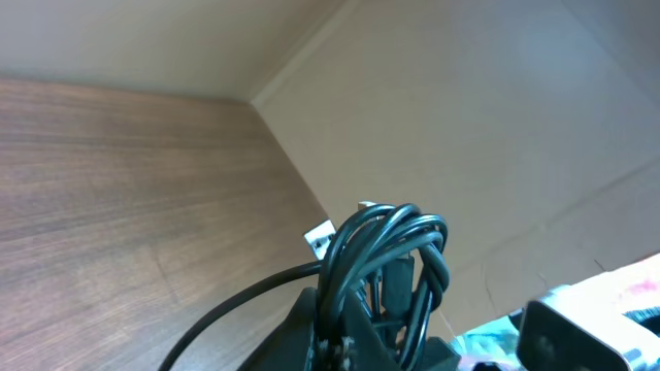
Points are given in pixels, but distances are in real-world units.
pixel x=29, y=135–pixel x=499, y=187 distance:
31.5 inches
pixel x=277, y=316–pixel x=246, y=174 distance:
12.1 inches
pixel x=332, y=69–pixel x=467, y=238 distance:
20.1 inches
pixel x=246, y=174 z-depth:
28.4 inches
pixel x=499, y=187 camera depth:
27.7 inches
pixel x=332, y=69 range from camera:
32.4 inches
